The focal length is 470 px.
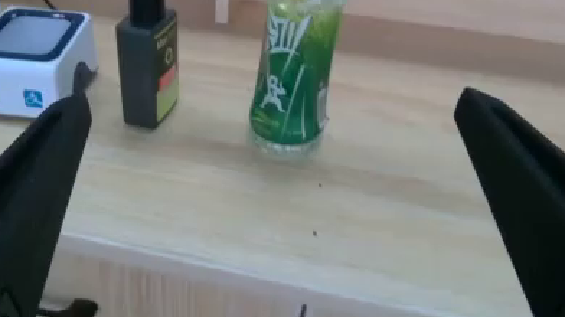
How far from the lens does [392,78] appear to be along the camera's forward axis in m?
0.58

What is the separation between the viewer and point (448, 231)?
395 mm

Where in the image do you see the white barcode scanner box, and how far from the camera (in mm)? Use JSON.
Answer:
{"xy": [29, 61], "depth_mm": 409}

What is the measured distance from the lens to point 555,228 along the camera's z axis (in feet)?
0.29

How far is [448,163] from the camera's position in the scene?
46.5cm

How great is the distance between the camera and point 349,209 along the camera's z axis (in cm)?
39.9

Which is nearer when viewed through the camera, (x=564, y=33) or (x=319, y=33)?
(x=319, y=33)

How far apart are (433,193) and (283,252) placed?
15.5cm

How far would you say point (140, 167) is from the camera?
40.8cm

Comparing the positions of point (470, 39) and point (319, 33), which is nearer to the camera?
point (319, 33)

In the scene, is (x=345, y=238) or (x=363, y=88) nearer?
(x=345, y=238)

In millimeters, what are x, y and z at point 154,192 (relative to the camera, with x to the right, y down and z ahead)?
(-107, 29, 390)

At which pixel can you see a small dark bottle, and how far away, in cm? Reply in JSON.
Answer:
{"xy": [147, 54], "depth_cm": 39.6}

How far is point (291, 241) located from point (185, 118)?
18.0 centimetres

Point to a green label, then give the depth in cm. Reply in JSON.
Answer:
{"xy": [297, 30], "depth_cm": 34.9}

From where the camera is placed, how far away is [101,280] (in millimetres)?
361

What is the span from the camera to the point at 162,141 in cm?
43.8

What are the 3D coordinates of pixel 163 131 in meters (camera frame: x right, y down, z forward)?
(-0.116, -0.026, 0.449)

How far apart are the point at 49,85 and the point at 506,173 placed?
41.2 centimetres

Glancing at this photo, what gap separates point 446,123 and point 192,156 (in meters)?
0.28
